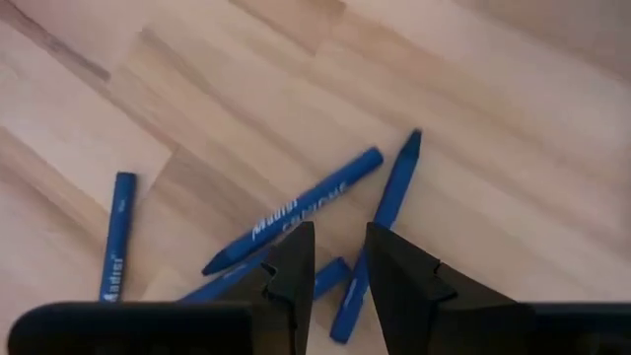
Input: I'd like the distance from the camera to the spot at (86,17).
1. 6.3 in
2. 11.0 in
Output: 1
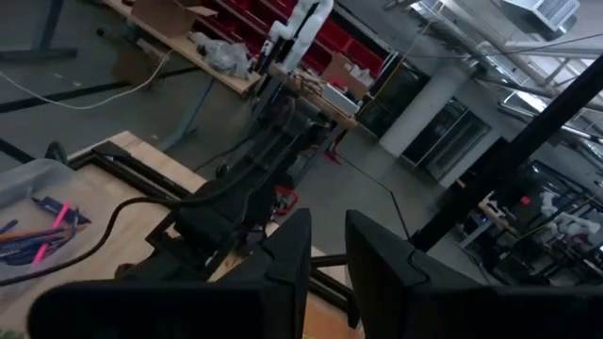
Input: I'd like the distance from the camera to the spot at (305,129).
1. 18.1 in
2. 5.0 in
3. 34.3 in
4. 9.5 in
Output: 1
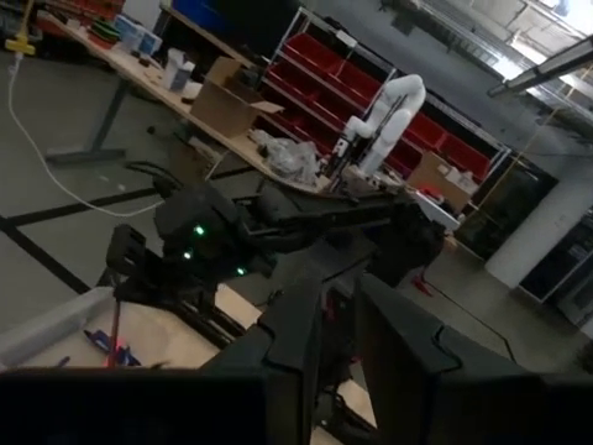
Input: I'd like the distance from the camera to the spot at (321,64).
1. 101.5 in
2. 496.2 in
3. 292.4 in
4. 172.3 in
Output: 4
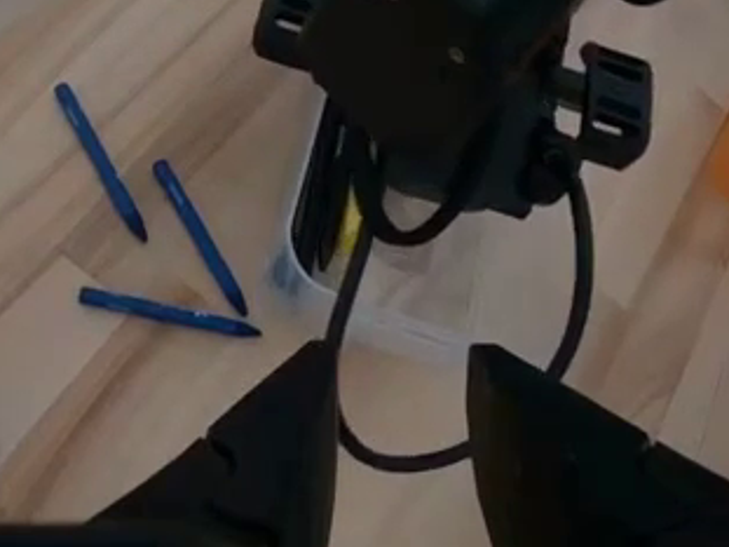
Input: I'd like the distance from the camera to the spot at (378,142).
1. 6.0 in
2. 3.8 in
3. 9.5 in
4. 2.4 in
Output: 3
